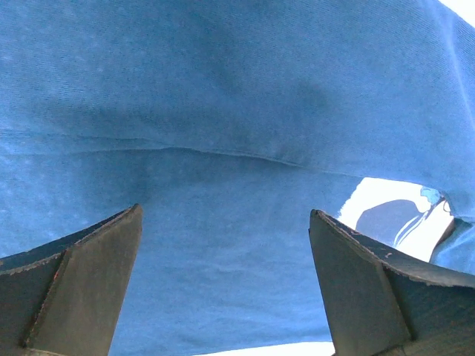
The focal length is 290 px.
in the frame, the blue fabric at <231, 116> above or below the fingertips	above
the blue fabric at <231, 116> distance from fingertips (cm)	5.1
